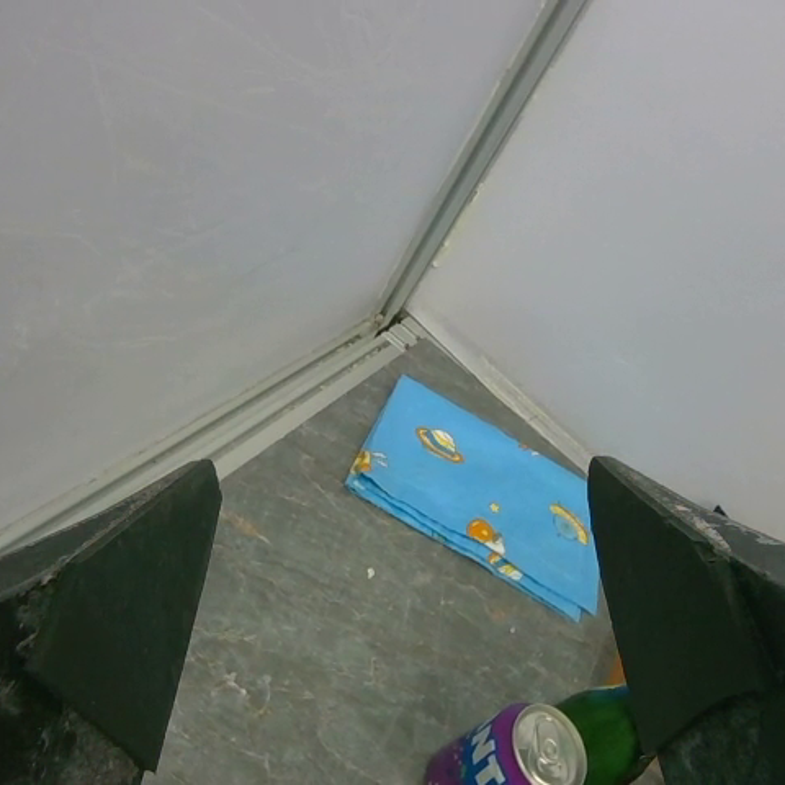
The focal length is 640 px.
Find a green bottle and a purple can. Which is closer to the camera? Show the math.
Green bottle: pixel (599, 712), depth ≈ 43.2 cm
Purple can: pixel (529, 744), depth ≈ 38.8 cm
Comparison: 38.8 < 43.2
Answer: purple can
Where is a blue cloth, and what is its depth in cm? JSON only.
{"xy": [442, 470], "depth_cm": 66.2}
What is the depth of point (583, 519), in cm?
70.9
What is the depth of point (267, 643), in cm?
47.3
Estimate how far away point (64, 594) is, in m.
0.083
